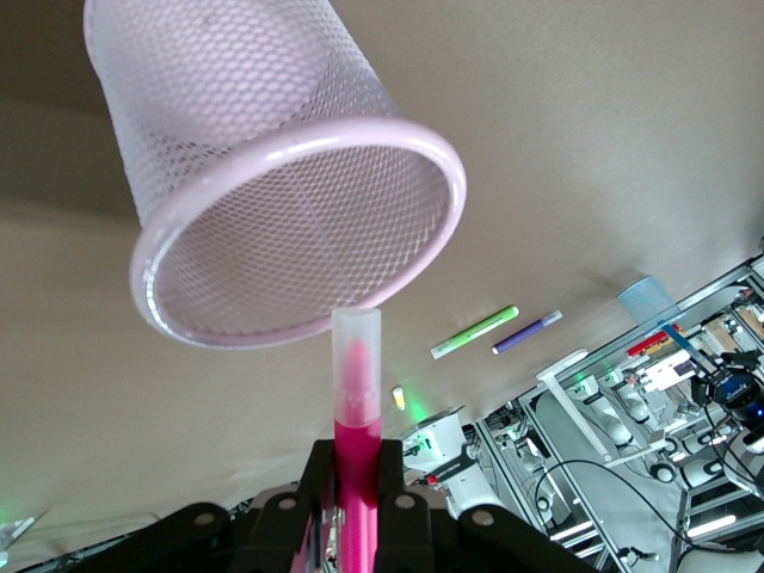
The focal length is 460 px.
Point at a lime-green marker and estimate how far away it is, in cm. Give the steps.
Pixel: (494, 321)
Edge pixels: (432, 354), (517, 309)
Apparent size = sqrt((517 - 432)**2 + (354 - 309)**2) = 96 px
Actual size ~ 13.0 cm
Depth = focal length * actual size / apparent size = 460 * 13.0 / 96 = 62.3 cm
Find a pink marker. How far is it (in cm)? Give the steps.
Pixel: (356, 333)
Edge pixels: (336, 441), (380, 441)
Apparent size = 380 - 336 = 44 px
Actual size ~ 1.4 cm
Depth = focal length * actual size / apparent size = 460 * 1.4 / 44 = 14.6 cm
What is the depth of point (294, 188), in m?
0.166
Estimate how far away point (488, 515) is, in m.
0.109
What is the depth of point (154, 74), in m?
0.110
